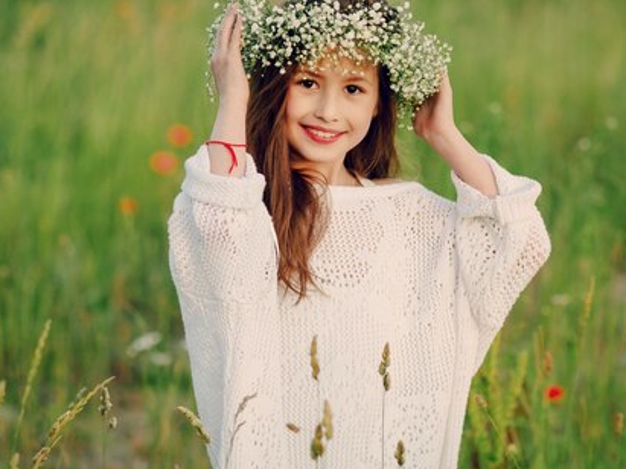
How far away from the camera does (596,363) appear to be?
3.04 m

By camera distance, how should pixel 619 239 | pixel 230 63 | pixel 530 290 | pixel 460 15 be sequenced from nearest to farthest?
pixel 230 63, pixel 619 239, pixel 530 290, pixel 460 15

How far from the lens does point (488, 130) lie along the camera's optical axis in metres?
2.82

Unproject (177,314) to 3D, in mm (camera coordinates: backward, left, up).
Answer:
(-3719, 442, -261)

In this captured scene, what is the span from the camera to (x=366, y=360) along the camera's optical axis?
2032mm

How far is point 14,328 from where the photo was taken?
10.6 feet

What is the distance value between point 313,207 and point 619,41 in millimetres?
3855

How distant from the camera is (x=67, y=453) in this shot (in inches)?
122

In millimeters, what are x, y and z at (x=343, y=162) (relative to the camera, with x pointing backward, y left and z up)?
(-2318, -62, 147)

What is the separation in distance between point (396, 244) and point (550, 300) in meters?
1.22

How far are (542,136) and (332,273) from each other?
8.75 feet

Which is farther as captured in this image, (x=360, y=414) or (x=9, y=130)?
(x=9, y=130)

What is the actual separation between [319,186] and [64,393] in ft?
4.46

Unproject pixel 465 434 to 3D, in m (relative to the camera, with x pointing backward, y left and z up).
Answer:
(-2.68, -0.36, -0.47)

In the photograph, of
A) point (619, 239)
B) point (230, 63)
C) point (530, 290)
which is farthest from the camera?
point (530, 290)

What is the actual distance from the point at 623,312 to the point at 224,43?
167 centimetres

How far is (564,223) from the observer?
3.21 meters

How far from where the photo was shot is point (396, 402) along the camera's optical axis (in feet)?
6.80

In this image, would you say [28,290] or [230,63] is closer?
[230,63]

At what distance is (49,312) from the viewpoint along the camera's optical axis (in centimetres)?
338

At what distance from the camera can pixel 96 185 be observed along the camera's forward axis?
13.2 feet

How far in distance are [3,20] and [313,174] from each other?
12.1ft
